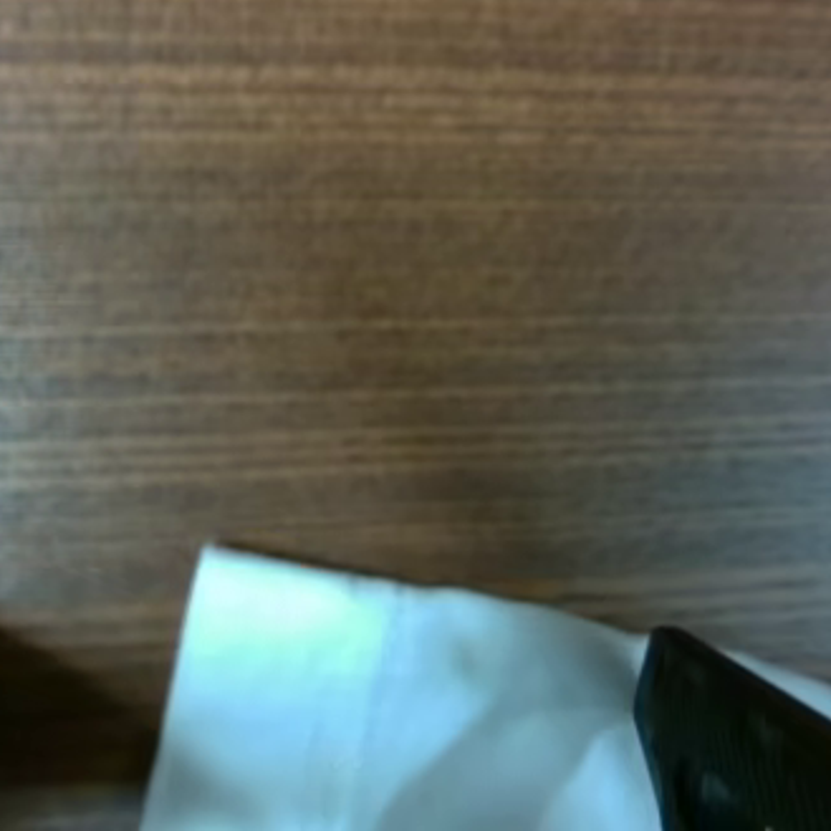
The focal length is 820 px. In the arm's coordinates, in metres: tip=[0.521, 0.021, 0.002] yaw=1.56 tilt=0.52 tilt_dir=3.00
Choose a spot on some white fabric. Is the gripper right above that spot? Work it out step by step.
White fabric: pixel (392, 705)
Spot straight below the gripper: (288, 646)
Error right in the image ≈ 0.013 m
Error up in the image ≈ -0.008 m
Image right, in the arm's axes = (cos(yaw), sin(yaw)) = (cos(1.56), sin(1.56)) = (0.011, 1.000)
Image up, in the arm's axes = (-sin(yaw), cos(yaw)) = (-1.000, 0.011)
Move = error right × image right + error up × image up = 0.013 × (0.011, 1.000) + (-0.008) × (-1.000, 0.011) = (0.008, 0.013) m
Goal = tip + move = (0.521, 0.021) + (0.008, 0.013) = (0.529, 0.034) m
Distance to move = √(0.008² + 0.013²) = 0.015 m
Lined up (within 0.02 m)? 0.015 < 0.02, so yes
